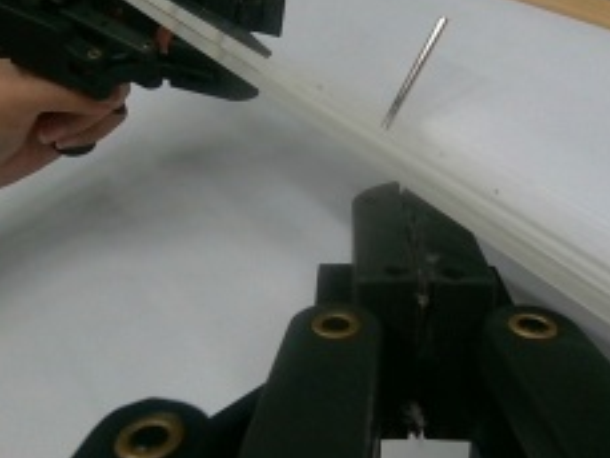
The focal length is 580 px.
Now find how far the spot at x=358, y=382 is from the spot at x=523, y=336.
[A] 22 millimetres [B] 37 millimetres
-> [A]
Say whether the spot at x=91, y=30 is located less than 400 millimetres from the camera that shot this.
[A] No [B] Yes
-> [B]
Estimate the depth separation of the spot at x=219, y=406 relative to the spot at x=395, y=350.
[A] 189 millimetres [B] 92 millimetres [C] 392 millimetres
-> [A]
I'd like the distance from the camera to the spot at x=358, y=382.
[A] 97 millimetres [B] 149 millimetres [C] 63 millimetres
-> [C]
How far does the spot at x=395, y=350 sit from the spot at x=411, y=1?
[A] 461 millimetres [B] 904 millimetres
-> [A]
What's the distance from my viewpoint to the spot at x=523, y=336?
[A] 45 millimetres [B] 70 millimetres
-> [B]
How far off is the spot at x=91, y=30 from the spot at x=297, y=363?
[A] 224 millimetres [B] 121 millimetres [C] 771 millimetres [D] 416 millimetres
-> [A]
